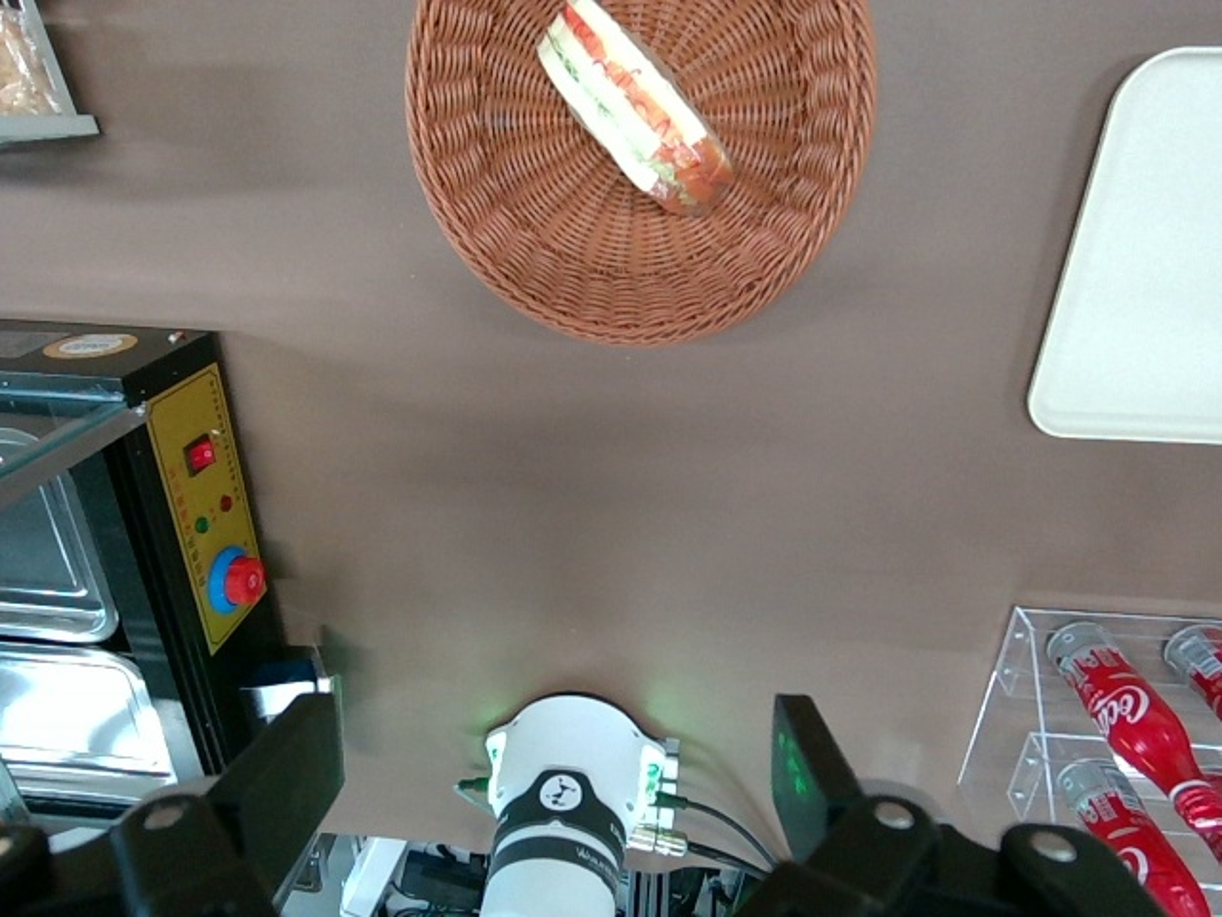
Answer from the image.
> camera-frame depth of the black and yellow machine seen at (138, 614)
22.4 inches
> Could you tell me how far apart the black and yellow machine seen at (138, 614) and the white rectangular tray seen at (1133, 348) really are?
30.8 inches
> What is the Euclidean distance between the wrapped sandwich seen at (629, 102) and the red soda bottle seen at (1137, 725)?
22.4 inches
